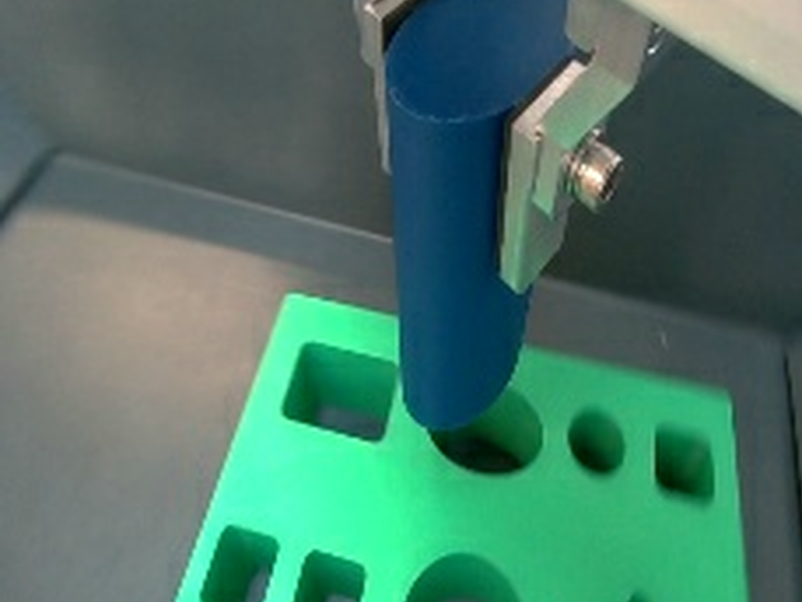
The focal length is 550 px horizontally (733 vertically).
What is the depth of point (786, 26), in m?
0.063
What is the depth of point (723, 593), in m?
0.226
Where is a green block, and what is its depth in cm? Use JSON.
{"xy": [593, 509], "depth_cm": 24.2}
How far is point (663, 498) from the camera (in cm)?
24.4
